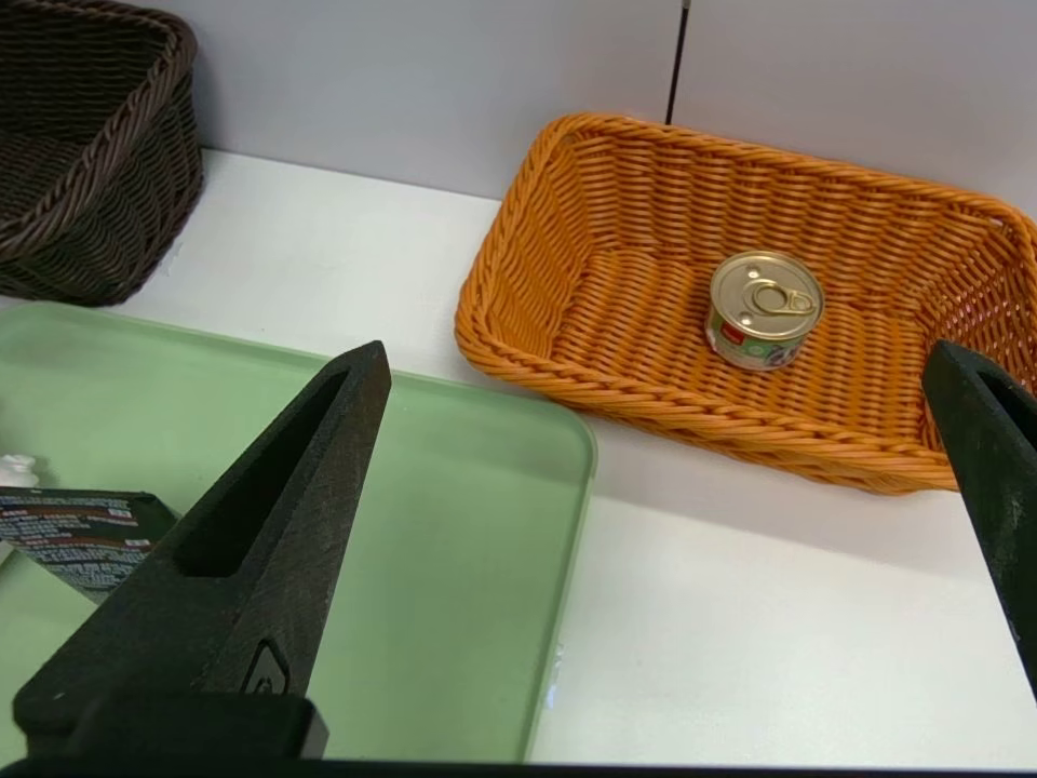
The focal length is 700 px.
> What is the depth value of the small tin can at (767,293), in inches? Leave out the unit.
16.4
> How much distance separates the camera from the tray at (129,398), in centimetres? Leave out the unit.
40.6
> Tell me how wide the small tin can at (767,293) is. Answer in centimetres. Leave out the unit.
6.2
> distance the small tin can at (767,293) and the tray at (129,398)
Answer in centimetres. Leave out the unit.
37.9
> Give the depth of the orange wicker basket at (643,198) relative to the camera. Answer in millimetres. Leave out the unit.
453
